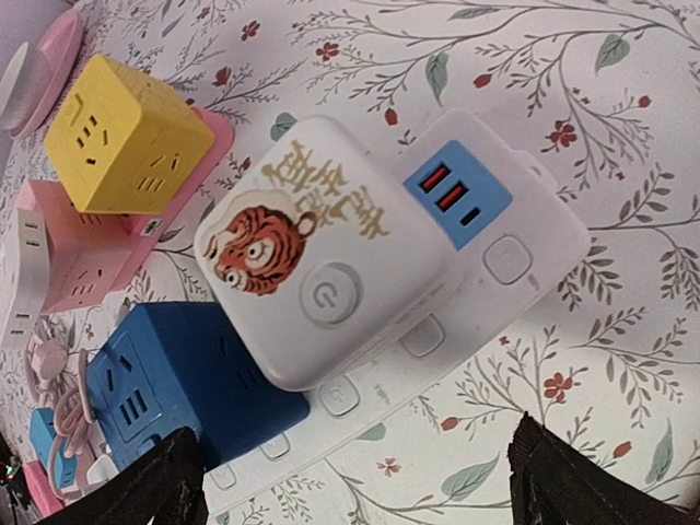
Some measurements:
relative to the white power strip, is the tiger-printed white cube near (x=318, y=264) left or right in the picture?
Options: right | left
left
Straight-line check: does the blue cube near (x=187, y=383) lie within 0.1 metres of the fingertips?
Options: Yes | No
Yes
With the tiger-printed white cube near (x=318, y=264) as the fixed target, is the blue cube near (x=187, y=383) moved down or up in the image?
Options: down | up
up
